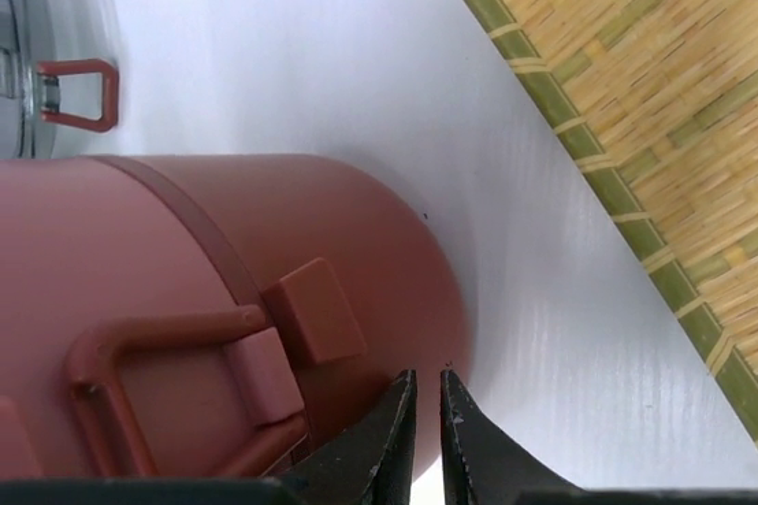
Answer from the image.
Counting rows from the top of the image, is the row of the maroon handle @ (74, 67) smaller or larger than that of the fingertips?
Smaller
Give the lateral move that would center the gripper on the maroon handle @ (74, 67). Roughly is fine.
18 cm to the left
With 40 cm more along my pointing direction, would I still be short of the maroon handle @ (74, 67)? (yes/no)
No
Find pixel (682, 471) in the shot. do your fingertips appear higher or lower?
Higher
